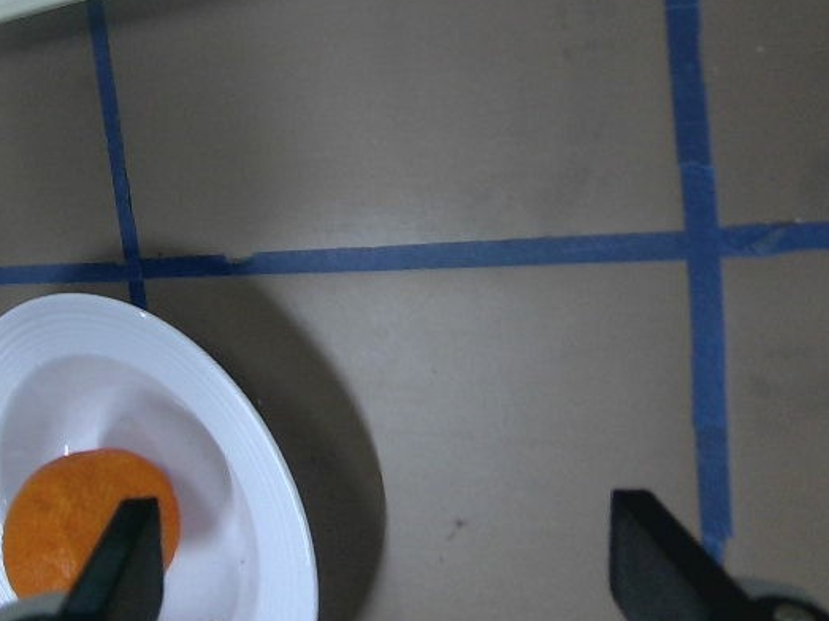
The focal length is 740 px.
Operator: Relative to the orange at (64, 506), is the camera's pointing error a leftward one?
Robot: no
Operator: Measuring x from the photo's centre, increasing to the right, is the orange at (64, 506)'s horizontal error negative or positive?
Robot: negative
Operator: If the image were rotated 180 degrees, which side would the plate at (75, 371) be on, left or right?
Robot: right
